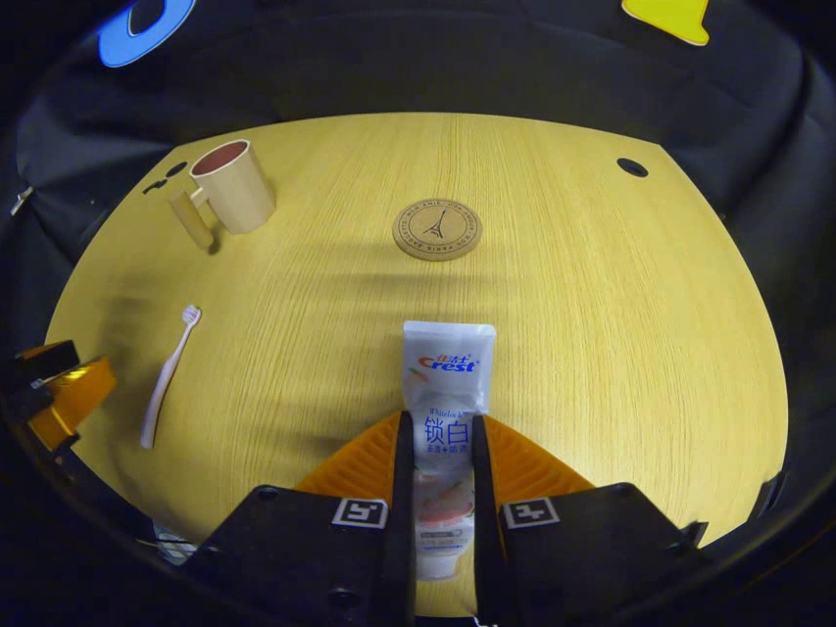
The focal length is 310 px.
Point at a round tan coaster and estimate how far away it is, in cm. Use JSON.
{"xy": [435, 224], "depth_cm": 33.8}
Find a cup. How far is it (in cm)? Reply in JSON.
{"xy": [226, 173], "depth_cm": 25.7}
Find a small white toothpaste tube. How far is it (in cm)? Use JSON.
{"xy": [449, 350], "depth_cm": 14.0}
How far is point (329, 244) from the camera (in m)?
0.324
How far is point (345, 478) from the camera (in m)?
0.085
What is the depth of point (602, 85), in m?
0.380
